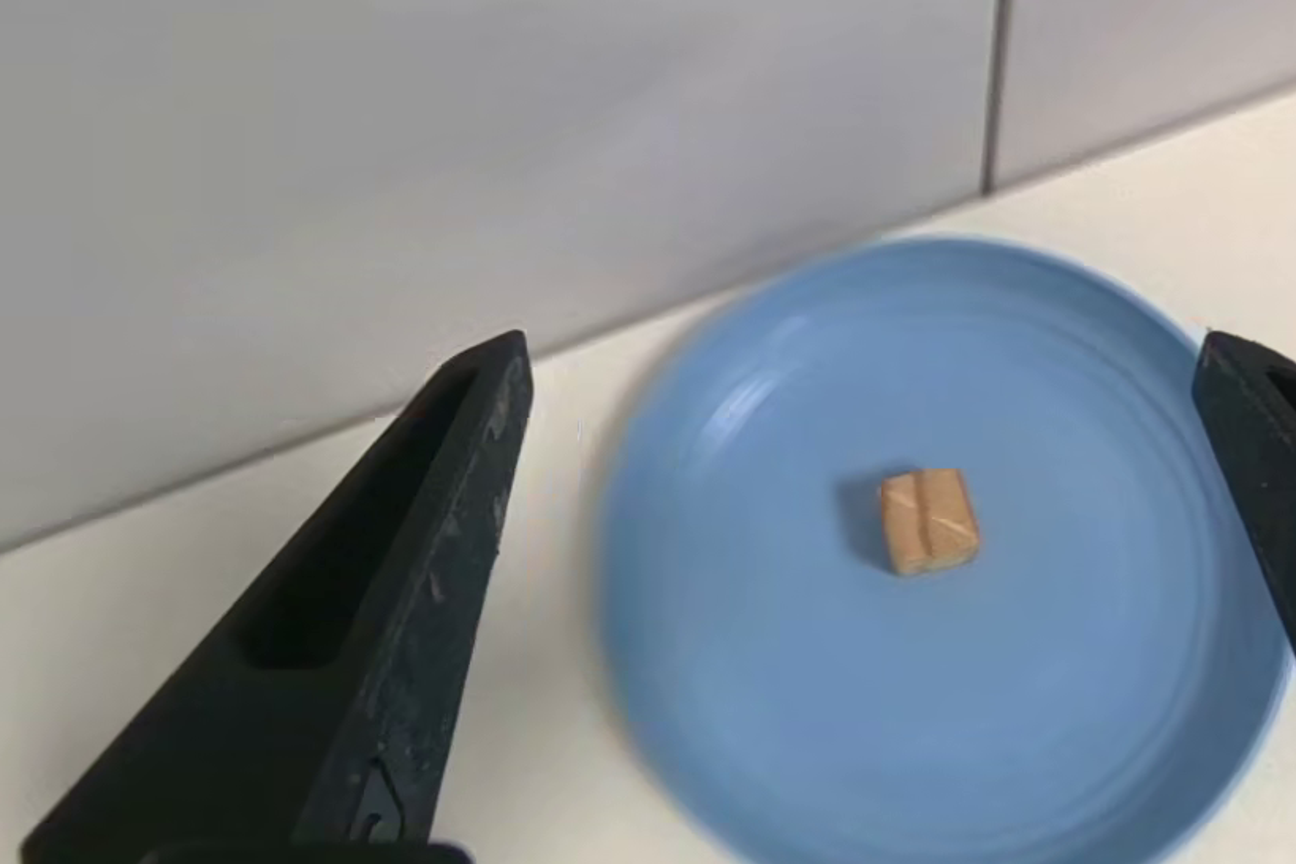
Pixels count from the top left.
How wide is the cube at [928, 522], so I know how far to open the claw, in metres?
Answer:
About 0.029 metres.
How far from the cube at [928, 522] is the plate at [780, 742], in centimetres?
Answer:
About 8.0 centimetres.
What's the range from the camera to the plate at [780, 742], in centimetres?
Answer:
About 30.8 centimetres.
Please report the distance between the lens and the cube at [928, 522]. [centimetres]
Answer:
About 31.1 centimetres.
